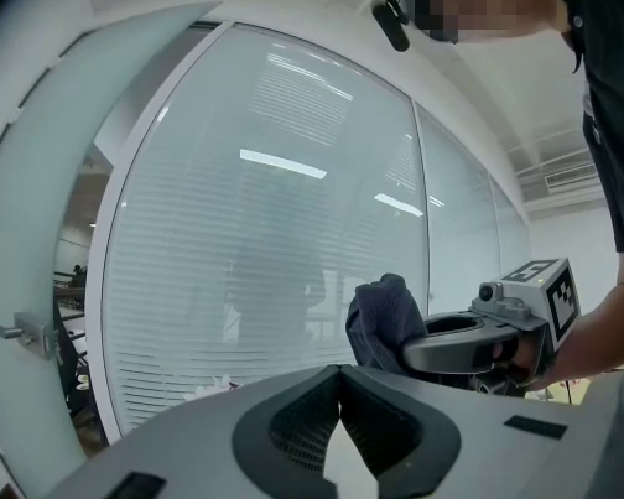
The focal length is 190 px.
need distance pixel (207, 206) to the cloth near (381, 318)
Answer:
49.3 cm
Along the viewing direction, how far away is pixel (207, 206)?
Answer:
46.2 cm
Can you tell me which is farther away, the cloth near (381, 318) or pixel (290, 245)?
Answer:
Pixel (290, 245)
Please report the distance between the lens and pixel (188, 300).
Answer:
40.9 cm
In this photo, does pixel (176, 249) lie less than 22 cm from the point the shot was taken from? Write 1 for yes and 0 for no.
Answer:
0
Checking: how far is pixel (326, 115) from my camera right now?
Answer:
64.1 cm
